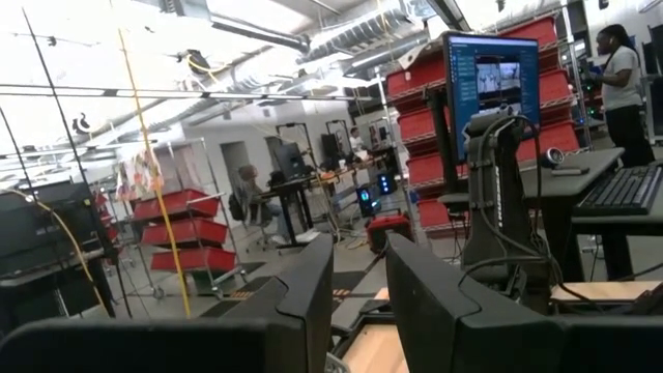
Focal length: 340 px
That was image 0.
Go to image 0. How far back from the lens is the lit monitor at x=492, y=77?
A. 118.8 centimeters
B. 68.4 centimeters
A.
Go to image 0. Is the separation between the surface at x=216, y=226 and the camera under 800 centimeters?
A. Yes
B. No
A.
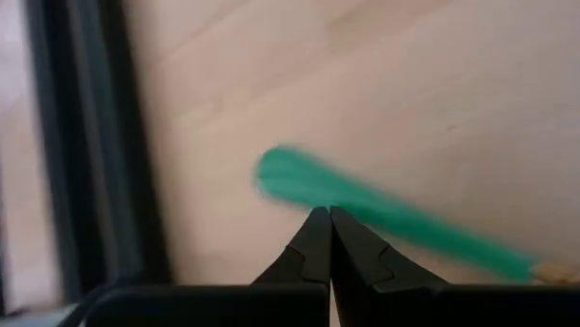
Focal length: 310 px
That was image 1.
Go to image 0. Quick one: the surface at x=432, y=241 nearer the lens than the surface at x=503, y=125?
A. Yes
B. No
B.
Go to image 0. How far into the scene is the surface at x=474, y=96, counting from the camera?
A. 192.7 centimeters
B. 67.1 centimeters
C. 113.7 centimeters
C.
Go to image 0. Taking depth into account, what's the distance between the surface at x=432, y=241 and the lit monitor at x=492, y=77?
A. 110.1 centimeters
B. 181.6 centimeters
B.
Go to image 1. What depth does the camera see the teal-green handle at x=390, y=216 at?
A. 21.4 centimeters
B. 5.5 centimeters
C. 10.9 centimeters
C.
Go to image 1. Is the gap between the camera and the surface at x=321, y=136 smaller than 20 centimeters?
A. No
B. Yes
B.
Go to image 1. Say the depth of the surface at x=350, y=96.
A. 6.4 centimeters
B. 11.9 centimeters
B.
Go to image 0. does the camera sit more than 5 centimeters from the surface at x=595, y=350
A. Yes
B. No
B.
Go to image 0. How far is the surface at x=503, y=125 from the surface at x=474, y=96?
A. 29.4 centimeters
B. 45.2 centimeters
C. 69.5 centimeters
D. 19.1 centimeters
C.
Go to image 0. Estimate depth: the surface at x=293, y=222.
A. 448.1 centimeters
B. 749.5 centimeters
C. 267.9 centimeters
A.
